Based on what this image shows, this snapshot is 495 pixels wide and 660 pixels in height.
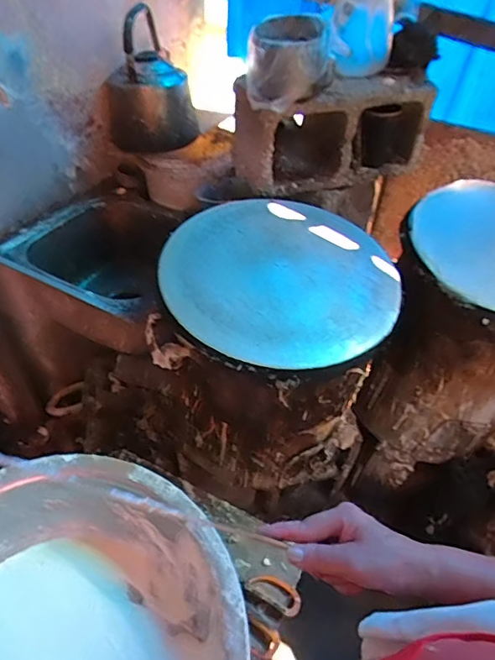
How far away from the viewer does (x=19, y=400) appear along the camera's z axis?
1327 millimetres

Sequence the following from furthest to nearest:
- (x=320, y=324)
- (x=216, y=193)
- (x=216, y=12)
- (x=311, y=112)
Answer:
(x=216, y=12), (x=216, y=193), (x=311, y=112), (x=320, y=324)

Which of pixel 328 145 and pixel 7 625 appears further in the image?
pixel 328 145

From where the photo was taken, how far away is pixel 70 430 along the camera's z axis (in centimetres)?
138.0

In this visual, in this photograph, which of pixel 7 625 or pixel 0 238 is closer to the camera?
pixel 7 625

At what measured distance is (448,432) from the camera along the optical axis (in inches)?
42.18

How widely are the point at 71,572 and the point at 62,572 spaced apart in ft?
0.047

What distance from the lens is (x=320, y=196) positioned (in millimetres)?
1065

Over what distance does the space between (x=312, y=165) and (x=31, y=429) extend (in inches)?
41.59

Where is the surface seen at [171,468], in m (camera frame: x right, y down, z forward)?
(-0.172, 0.314, 1.115)

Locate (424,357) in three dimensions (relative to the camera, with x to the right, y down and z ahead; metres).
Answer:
(0.350, 0.054, 0.971)

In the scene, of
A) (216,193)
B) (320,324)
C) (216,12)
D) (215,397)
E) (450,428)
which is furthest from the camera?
(216,12)

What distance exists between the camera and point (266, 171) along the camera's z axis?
984 millimetres

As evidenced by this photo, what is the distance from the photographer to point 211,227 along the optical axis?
84.6 centimetres

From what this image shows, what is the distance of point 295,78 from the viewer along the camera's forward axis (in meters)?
0.858

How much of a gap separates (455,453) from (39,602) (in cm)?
89.2

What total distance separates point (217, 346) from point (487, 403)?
62.8 centimetres

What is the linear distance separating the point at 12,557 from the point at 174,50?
47.82 inches

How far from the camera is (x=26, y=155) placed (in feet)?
3.428

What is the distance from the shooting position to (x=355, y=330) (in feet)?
2.400

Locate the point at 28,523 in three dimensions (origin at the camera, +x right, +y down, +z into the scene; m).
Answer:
(-0.353, 0.311, 0.792)

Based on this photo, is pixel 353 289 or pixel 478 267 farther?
pixel 478 267

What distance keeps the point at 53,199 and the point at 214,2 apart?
762mm
